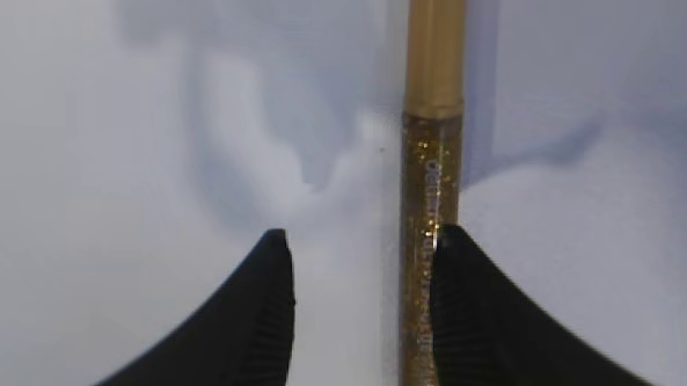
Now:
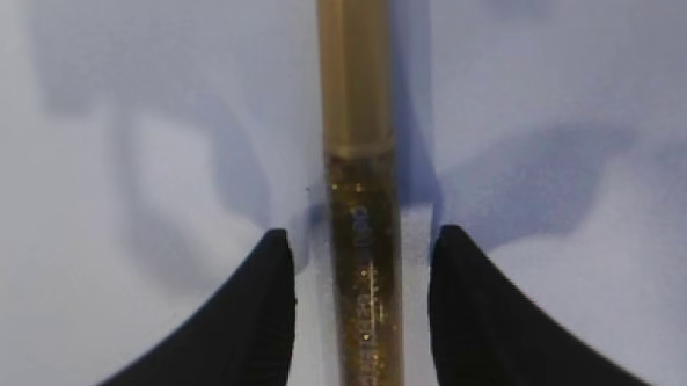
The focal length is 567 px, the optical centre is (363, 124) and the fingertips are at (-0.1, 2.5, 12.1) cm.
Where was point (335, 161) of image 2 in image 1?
[413, 120]
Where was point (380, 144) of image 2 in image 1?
[451, 109]
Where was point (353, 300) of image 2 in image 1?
[420, 243]
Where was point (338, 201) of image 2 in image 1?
[413, 154]
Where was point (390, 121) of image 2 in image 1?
[462, 91]
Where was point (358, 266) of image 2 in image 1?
[427, 213]
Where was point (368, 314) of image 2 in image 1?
[431, 252]
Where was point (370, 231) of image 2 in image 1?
[439, 183]
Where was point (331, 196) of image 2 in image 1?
[407, 151]
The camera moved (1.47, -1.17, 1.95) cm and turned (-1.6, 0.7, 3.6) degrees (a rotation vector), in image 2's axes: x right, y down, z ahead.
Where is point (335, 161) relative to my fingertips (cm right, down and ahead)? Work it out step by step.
Same point in image 1: (413, 120)
Lens distortion: small
With the camera's turn undone = (413, 120) rotated by (1.6, -0.7, -3.6) degrees = (405, 101)
Disparity in x = 405 - 335 = 70 px
Pixels from centre = 405 - 363 = 42 px
Depth = (focal length · move right - pixels from centre · move ahead) / disparity = (567 · 1.47 - 42 · 1.95) / 70 = (833.49 - 81.9) / 70 = 751.59 / 70 = 10.7 cm
Right of the camera = (x - centre x) · depth / focal length = (335 - 363) · 10.7 / 567 = -0.5 cm
Down from the camera = (y - centre y) · depth / focal length = (161 - 124) · 10.7 / 567 = 0.7 cm
Offset = (right, down, depth) - fingertips = (-0.5, 0.7, 10.7) - (-0.1, 2.5, 12.1) = (-0.4, -1.8, -1.4) cm
Is that point where the fingertips would close? no
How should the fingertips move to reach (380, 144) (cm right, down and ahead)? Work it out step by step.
Same point in image 1: (451, 109)
Lens distortion: small
With the camera's turn undone = (451, 109) rotated by (1.6, -0.7, -3.6) degrees = (442, 88)
Disparity in x = 442 - 380 = 62 px
Pixels from centre = 442 - 363 = 79 px
Depth = (focal length · move right - pixels from centre · move ahead) / disparity = (567 · 1.47 - 79 · 1.95) / 62 = (833.49 - 154.05) / 62 = 679.44 / 62 = 11.0 cm
Right of the camera = (x - centre x) · depth / focal length = (380 - 363) · 11.0 / 567 = 0.3 cm
Down from the camera = (y - centre y) · depth / focal length = (144 - 124) · 11.0 / 567 = 0.4 cm
Offset = (right, down, depth) - fingertips = (0.3, 0.4, 11.0) - (-0.1, 2.5, 12.1) = (0.4, -2.1, -1.1) cm
Is that point where the fingertips would close? no
